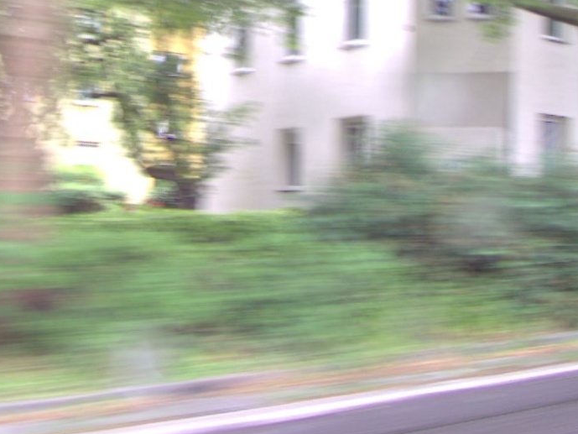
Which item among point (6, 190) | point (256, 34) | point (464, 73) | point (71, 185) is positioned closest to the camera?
point (6, 190)

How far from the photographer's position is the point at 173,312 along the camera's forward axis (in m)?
6.21

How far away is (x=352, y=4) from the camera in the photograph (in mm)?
19930

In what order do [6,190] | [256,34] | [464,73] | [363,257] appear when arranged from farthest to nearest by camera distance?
[256,34] > [464,73] > [363,257] > [6,190]

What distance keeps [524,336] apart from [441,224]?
1197 millimetres

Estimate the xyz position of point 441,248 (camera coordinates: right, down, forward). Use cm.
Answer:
(144, 29, 840)

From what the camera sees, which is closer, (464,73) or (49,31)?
(49,31)

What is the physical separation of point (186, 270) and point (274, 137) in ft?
49.7

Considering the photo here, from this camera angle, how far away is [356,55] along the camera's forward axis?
752 inches

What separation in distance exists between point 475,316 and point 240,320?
236 centimetres

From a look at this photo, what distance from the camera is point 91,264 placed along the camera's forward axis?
5941 mm

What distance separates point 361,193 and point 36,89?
3.70m

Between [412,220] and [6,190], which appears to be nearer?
[6,190]

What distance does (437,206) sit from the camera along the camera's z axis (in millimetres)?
8212

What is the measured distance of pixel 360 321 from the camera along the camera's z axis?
7.02 meters

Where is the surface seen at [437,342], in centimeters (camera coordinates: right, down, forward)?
(119, 99, 715)

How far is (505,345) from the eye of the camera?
7581 millimetres

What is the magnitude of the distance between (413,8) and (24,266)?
505 inches

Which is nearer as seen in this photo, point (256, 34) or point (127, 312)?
point (127, 312)

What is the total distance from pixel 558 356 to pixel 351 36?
13.0 meters

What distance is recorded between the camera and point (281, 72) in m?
21.2

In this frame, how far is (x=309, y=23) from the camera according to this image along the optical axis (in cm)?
2041

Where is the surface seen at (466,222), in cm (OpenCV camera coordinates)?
(165, 5, 827)
